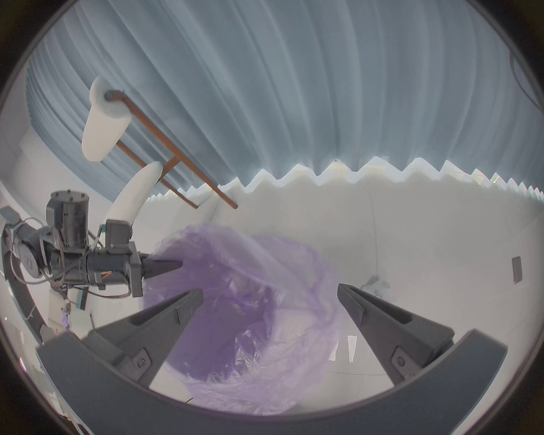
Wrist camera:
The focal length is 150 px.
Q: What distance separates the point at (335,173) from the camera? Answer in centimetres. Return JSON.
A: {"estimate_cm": 65.3}
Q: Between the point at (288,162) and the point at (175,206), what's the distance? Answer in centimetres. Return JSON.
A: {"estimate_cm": 94.6}
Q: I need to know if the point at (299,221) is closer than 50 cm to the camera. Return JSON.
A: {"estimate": false}
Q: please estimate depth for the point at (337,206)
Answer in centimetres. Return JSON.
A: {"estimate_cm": 56.9}
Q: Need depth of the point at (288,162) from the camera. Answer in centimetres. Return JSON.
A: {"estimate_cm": 69.5}
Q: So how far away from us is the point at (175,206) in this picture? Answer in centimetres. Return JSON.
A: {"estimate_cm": 105.7}
